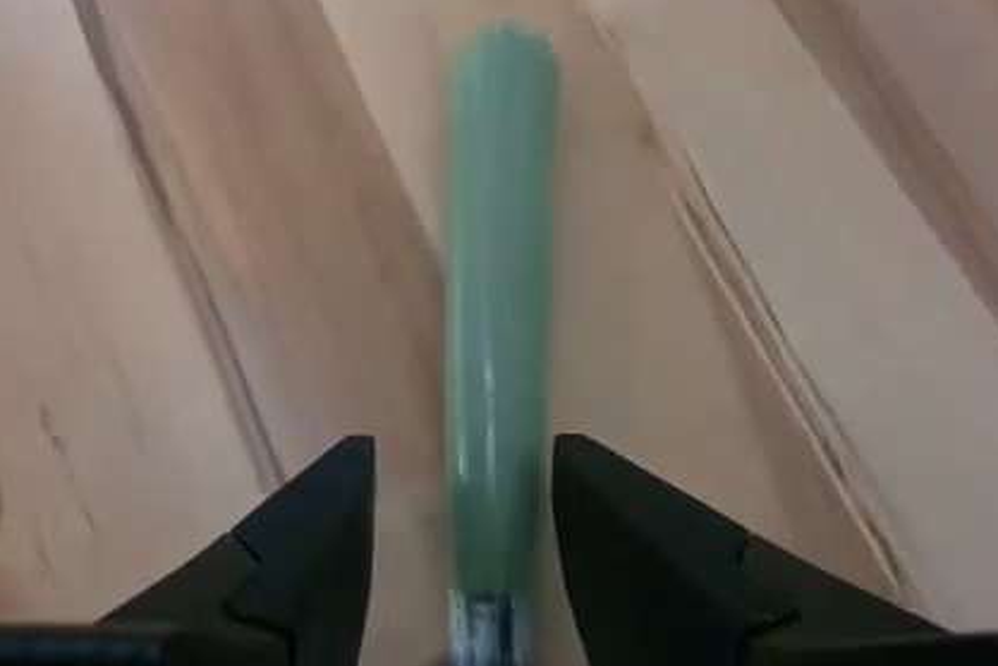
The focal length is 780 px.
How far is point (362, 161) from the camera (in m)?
0.115
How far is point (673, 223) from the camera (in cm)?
11.5
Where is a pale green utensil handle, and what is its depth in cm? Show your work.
Position in the image: (503, 70)
Edge pixels: (490, 595), (505, 28)
Apparent span = sqrt((505 - 490)^2 + (595 - 28)^2) = 567 px
Actual span ≈ 7.9 cm
Depth = focal length * actual span / apparent span = 780 * 7.9 / 567 = 10.9 cm
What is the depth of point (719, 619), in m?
0.062
